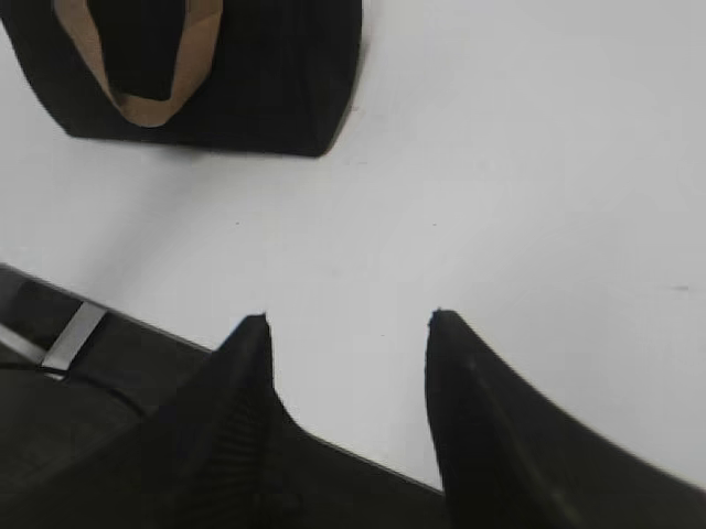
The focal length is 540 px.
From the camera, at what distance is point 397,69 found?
1.517ft

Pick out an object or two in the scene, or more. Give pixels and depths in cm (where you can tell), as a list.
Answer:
- metal leg [65,337]
- bag [254,77]: 38.2 cm

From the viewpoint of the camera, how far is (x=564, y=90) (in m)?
0.43

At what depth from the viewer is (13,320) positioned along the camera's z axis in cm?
127.5

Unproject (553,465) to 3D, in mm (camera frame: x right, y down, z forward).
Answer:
(24, 27, 67)

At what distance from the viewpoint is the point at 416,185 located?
0.40 metres

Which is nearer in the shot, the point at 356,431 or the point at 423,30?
the point at 356,431

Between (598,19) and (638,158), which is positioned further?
(598,19)

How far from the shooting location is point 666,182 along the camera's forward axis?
375 mm

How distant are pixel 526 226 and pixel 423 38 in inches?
8.15

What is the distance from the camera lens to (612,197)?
0.37 m

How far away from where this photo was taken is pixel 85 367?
1.18 meters

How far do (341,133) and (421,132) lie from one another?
2.54 inches

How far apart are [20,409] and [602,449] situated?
1364 mm

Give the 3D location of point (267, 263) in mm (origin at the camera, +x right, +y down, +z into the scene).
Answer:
(-63, 14, 386)

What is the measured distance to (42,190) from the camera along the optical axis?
0.45 meters

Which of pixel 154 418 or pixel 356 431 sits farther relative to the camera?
pixel 356 431

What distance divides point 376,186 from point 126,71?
202 millimetres
